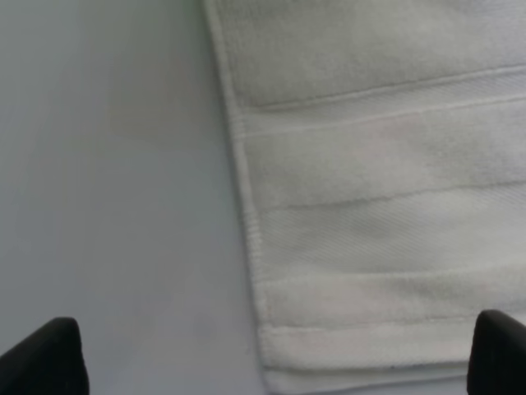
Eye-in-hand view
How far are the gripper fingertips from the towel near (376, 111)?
around 3.9 in

